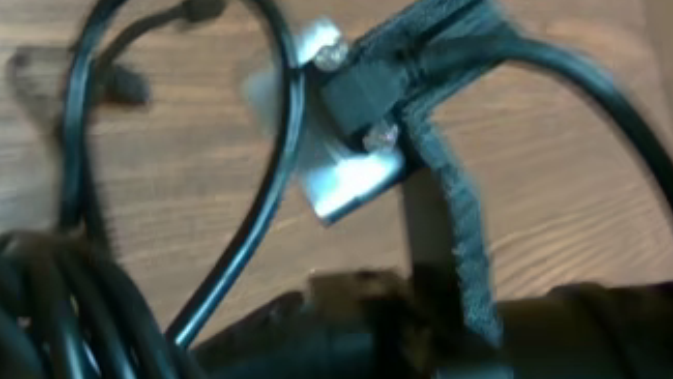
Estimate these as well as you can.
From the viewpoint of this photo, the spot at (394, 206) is 44.2 cm away.
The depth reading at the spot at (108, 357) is 9.6 cm.
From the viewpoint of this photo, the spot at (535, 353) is 14.1 cm away.
